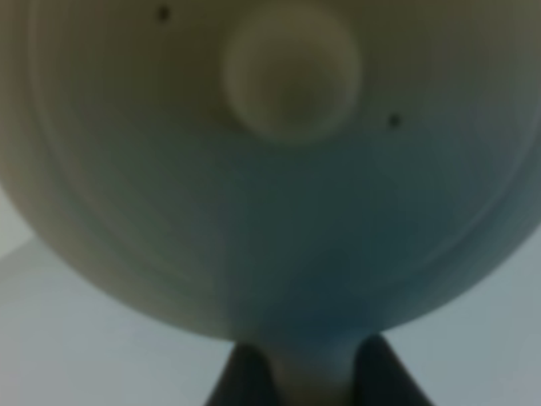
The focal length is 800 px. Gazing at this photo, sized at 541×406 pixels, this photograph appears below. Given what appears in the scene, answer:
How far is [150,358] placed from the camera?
0.608 metres

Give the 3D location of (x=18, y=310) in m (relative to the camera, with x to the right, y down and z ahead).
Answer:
(-0.200, 0.085, 0.645)

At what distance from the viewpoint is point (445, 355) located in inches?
18.63

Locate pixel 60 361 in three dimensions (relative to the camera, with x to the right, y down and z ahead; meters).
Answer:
(-0.163, 0.123, 0.635)

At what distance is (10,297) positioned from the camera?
64.6cm

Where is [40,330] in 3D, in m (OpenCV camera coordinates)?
(-0.180, 0.100, 0.640)

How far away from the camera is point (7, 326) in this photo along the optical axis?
2.135 feet

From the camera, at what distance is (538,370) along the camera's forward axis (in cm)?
45.3

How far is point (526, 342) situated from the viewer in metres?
0.455

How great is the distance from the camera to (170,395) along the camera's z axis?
23.83 inches

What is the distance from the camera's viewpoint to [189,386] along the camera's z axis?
0.599 metres

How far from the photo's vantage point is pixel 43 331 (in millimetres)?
639
